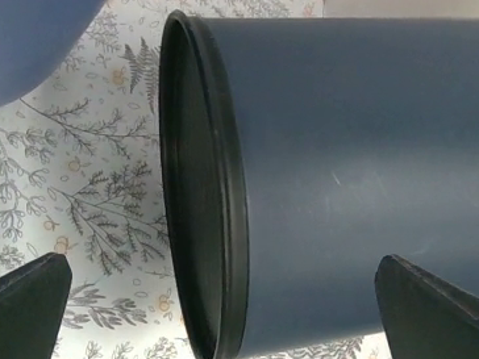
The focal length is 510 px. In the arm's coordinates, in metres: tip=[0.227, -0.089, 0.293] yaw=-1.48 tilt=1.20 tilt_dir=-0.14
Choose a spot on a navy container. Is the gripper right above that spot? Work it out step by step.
Navy container: pixel (330, 145)
Spot straight below the gripper: (35, 306)
Error right in the picture ~ 0.089 m
Error up in the picture ~ 0.070 m
Picture right, in the arm's axes = (cos(yaw), sin(yaw)) = (cos(-1.48), sin(-1.48)) = (0.091, -0.996)
Picture up, in the arm's axes = (-sin(yaw), cos(yaw)) = (0.996, 0.091)
Move = error right * picture right + error up * picture up = 0.089 * (0.091, -0.996) + 0.070 * (0.996, 0.091) = (0.078, -0.082) m
New position = tip + move = (0.227, -0.089) + (0.078, -0.082) = (0.305, -0.171) m
Distance to move = sqrt(0.078**2 + (-0.082)**2) = 0.113 m
Lined up (within 0.02 m)? 0.113 >= 0.02, so no
